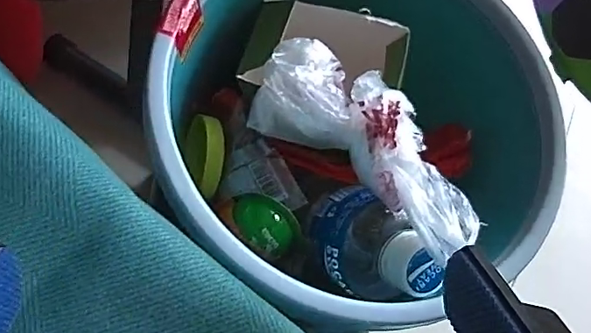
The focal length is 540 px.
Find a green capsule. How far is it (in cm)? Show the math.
Position in the image: (267, 224)
Endpoints: (237, 197), (289, 249)
Size in pixels = √((289 - 237)² + (249 - 197)²) = 74 px
True size ≈ 4.4 cm
Depth = focal length × true size / size in pixels = 540 × 4.4 / 74 = 32.1 cm
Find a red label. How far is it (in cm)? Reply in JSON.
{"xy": [182, 19], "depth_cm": 27.5}
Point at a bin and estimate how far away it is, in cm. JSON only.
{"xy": [541, 96], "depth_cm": 27.8}
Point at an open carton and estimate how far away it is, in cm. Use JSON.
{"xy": [323, 34], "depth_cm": 31.7}
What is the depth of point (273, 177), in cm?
32.1
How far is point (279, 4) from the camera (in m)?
0.333
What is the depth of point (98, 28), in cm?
76.4
